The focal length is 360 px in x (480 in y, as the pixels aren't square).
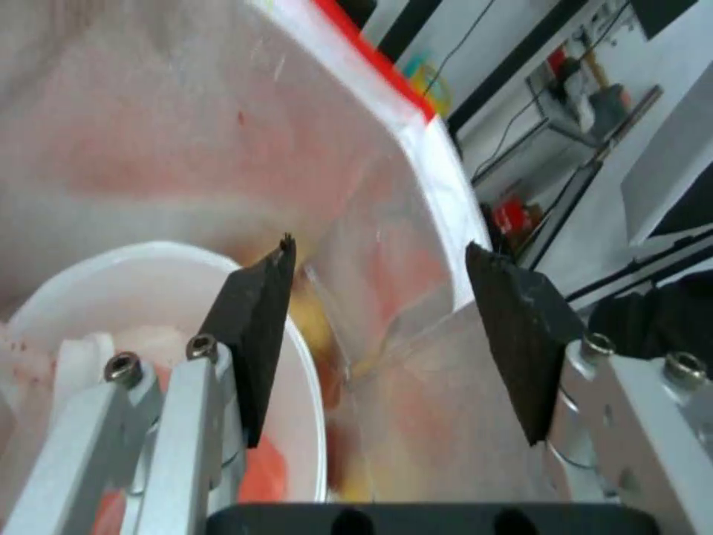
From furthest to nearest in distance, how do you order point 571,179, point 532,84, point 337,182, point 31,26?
point 571,179
point 532,84
point 337,182
point 31,26

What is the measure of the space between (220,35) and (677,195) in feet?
4.72

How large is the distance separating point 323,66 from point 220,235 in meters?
0.16

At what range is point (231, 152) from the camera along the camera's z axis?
268 mm

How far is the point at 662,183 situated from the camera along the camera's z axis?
123.6cm

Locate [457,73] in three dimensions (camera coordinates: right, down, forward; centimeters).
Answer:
(33.1, -46.6, 116.1)

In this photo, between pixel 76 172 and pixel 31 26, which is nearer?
pixel 31 26

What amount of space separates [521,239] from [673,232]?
3.352ft

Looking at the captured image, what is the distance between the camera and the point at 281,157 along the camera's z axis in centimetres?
27.9

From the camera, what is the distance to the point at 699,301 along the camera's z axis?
60.2 centimetres

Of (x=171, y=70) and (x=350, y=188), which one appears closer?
(x=171, y=70)

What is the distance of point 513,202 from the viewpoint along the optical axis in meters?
2.28

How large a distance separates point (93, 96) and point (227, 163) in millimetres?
92

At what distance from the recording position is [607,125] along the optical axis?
6.520ft

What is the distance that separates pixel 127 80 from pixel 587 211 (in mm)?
2698

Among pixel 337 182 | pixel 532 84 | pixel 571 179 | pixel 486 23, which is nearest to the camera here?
pixel 337 182

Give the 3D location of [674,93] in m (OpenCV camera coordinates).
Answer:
(1.806, -0.725, 2.009)

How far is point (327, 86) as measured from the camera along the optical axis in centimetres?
22.9

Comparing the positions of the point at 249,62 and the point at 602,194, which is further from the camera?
the point at 602,194

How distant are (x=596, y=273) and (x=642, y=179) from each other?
1.09m

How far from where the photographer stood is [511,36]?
1129mm

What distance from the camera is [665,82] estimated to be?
1973mm

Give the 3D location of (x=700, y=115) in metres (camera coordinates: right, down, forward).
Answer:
(1.184, -0.385, 1.221)
